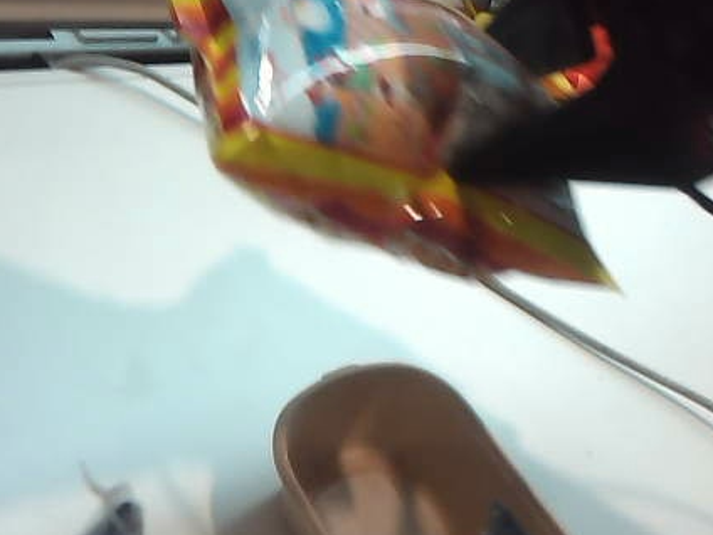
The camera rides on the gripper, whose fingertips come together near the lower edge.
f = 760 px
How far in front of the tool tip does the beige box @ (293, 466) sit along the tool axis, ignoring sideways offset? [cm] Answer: 18.5
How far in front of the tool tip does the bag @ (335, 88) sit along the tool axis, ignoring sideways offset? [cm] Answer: 14.4
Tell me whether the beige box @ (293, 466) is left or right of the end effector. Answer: left
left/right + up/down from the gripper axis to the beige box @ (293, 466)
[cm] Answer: left 3.3; down 18.5
